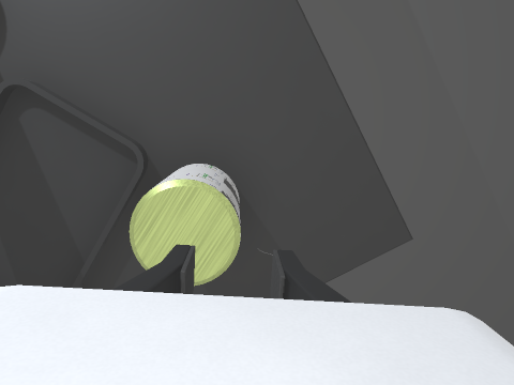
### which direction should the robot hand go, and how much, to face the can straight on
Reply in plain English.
I'd say 29mm to the left and 4mm up.

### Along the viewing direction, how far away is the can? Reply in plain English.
Around 243mm.

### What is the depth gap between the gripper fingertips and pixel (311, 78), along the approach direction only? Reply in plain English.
Pixel (311, 78): 185mm.

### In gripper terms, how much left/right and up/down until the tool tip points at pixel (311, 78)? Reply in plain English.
That's 66mm to the right and 107mm up.

